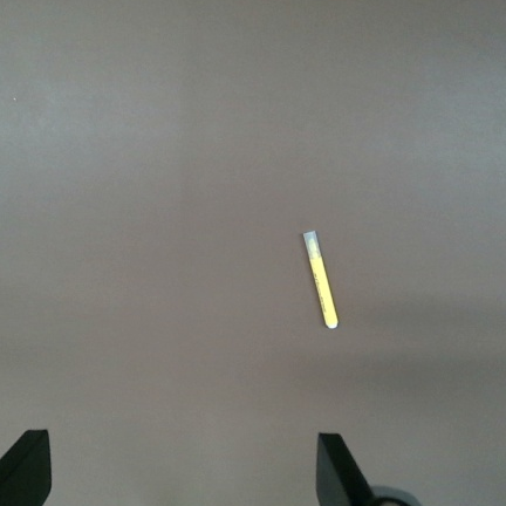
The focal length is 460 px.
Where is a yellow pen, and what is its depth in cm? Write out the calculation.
Location: (320, 279)
Opposite edges: (308, 231), (333, 328)
Size in pixels = √((333 − 308)² + (328 − 231)²) = 100 px
Real size ≈ 13.4 cm
Depth = focal length × real size / size in pixels = 460 × 13.4 / 100 = 61.6 cm
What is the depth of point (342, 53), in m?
0.54
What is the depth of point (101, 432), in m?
0.65
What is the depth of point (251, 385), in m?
0.63
